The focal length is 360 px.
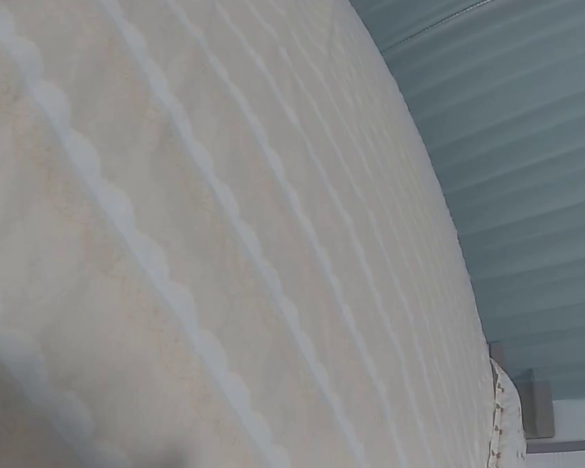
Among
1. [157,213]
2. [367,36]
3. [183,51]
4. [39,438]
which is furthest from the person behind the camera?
[367,36]

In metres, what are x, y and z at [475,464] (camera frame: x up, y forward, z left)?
(-0.518, 0.786, -0.495)

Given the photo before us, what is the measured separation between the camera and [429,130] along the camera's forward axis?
1471 millimetres

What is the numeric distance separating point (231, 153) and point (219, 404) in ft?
0.52

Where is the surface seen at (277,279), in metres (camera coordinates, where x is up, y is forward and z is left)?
(-0.029, 0.241, 0.009)

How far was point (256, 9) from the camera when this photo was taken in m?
0.39

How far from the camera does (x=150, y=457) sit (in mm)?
122

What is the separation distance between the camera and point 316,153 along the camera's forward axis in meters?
0.37

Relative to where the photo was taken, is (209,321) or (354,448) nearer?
(209,321)

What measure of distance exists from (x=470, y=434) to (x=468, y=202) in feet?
3.19

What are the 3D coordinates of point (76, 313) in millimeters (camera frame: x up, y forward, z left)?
(-28, 118, 81)

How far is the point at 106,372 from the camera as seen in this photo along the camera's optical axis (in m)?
0.12

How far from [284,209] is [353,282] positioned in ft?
0.37

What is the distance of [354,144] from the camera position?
486 mm

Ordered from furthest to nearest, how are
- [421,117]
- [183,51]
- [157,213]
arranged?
[421,117] → [183,51] → [157,213]

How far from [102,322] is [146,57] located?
164 millimetres

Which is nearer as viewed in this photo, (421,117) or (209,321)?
(209,321)

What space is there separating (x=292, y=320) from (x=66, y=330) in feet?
0.51

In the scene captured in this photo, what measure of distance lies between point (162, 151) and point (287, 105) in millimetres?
187

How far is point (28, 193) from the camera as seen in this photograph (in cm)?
11.8

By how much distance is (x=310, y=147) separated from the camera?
357 mm

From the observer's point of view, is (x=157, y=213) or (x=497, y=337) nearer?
(x=157, y=213)

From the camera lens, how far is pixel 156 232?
6.57 inches
